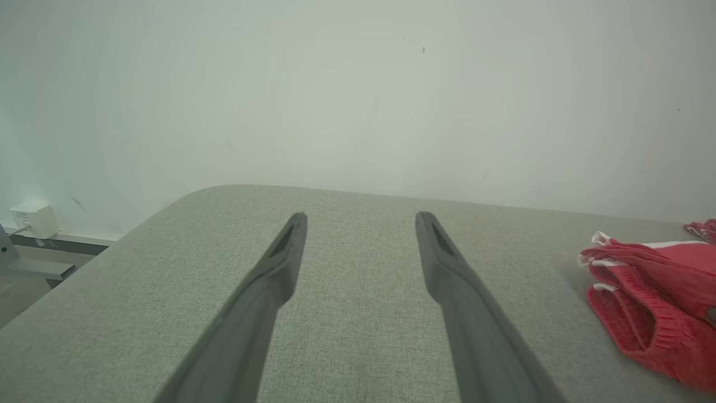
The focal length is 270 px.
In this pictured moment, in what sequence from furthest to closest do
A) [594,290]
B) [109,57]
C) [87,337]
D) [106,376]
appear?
[109,57], [594,290], [87,337], [106,376]

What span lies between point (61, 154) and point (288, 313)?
85.1 centimetres

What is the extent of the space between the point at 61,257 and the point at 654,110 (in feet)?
5.022

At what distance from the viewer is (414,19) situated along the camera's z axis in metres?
0.504

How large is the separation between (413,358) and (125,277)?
30.2 centimetres

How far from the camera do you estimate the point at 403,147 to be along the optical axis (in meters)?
0.610

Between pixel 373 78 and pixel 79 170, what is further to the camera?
pixel 79 170

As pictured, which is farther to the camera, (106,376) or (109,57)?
(109,57)

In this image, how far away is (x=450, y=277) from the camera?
8.1cm

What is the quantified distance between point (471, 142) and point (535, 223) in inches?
9.90

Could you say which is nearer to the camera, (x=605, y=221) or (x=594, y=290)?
(x=594, y=290)

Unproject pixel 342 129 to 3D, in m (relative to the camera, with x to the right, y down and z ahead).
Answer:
(-0.038, -0.187, 0.598)

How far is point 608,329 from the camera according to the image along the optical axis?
0.238m

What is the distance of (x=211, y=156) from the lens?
0.639m

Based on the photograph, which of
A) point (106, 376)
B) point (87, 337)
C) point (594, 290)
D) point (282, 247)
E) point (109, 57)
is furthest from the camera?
point (109, 57)

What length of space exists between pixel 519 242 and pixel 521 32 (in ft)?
1.392

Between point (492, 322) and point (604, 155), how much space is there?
2.500ft

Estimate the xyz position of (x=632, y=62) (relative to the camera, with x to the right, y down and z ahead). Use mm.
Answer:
(552, -306, 512)

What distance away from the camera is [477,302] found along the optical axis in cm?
7.1

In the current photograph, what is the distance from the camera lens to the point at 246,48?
537mm

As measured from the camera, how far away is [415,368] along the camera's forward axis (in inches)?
8.17

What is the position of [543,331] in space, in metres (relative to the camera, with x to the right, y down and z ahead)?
(0.166, 0.106, 0.239)

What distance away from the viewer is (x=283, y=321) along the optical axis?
23.6 centimetres
